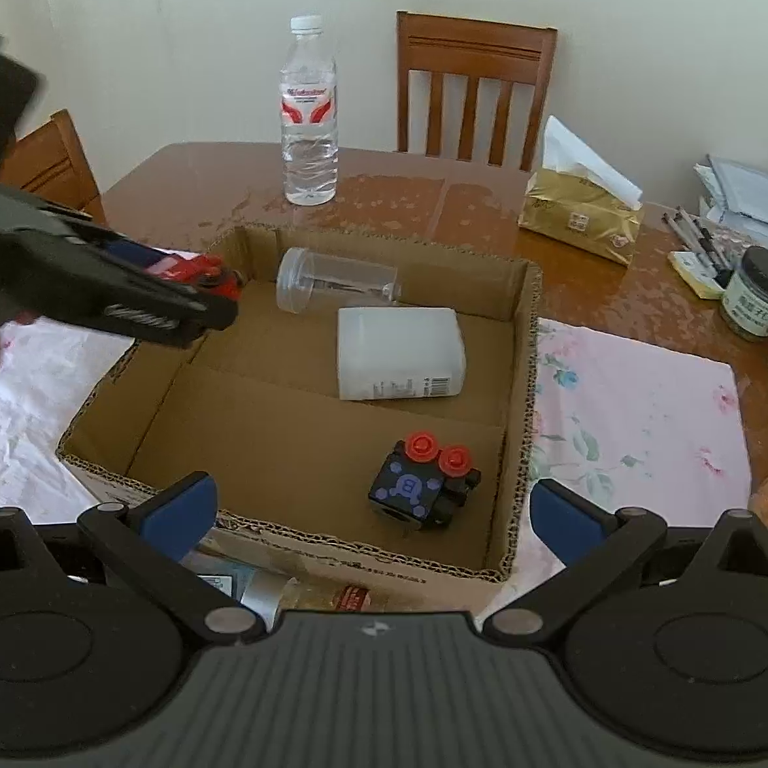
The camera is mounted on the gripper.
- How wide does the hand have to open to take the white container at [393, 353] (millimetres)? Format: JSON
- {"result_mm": 82}
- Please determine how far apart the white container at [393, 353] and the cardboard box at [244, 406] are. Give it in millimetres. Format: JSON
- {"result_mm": 111}
